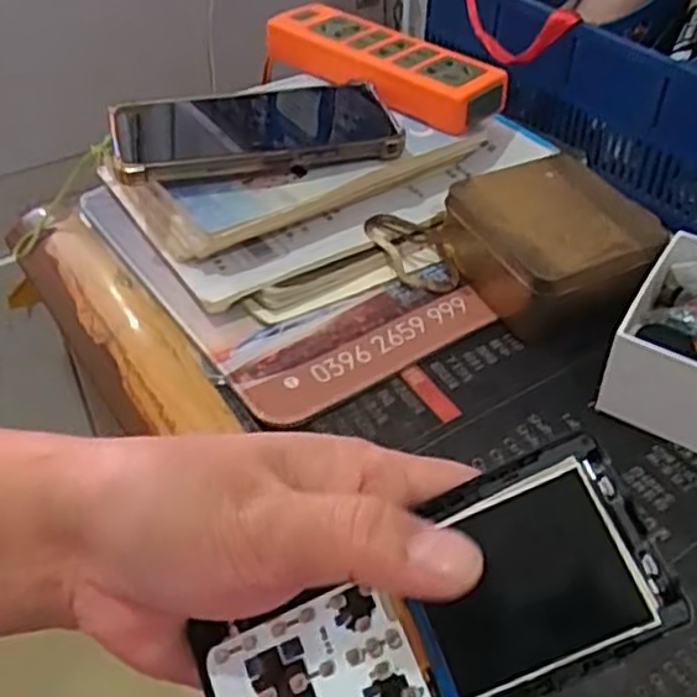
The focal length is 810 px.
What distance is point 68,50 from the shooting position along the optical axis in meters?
0.849

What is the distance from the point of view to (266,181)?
1.554 ft

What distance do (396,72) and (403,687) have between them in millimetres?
403

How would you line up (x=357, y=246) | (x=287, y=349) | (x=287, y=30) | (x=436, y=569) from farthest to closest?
(x=287, y=30) > (x=357, y=246) > (x=287, y=349) > (x=436, y=569)

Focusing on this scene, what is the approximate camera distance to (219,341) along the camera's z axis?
43.0 cm

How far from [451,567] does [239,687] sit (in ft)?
0.233

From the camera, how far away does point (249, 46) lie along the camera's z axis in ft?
3.043

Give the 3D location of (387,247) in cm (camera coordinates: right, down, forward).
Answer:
(2.3, -5.9, 47.2)

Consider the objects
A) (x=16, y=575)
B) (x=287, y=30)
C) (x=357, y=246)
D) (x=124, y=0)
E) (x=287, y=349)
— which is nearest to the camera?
(x=16, y=575)

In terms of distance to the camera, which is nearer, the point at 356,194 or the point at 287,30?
the point at 356,194

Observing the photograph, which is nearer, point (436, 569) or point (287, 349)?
point (436, 569)

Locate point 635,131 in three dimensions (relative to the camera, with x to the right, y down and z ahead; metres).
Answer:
(0.184, -0.139, 0.508)

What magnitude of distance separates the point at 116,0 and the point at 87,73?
0.288 feet

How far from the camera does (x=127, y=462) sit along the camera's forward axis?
0.230 m

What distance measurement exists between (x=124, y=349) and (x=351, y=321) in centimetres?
12.6

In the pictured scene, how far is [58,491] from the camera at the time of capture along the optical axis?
23.4 cm

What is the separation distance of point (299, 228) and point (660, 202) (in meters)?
0.235

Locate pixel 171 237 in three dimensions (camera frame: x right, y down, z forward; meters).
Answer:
(-0.101, -0.063, 0.460)

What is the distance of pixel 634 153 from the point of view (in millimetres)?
518

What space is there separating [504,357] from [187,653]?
24.9 centimetres

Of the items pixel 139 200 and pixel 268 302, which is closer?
pixel 268 302

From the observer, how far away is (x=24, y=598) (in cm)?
24.5

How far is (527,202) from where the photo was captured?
45.3 cm
